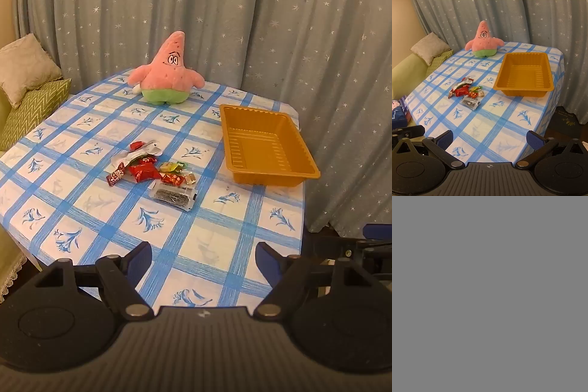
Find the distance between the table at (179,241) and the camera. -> Close to 38.9cm.
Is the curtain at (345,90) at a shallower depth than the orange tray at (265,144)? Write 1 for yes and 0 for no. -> 0
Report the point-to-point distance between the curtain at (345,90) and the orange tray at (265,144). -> The distance is about 56.8cm.
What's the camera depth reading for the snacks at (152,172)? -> 46.6cm.
